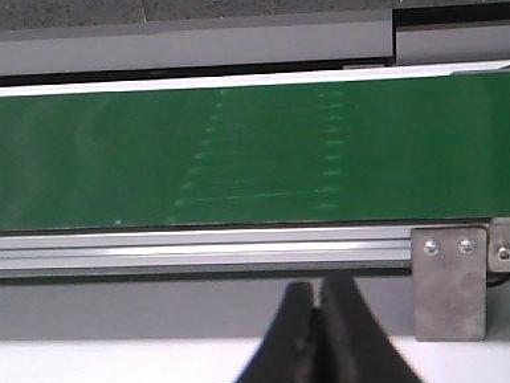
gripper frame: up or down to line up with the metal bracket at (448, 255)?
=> down
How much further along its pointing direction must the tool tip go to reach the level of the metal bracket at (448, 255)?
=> 155 mm
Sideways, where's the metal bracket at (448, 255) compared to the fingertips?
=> right by 57 mm
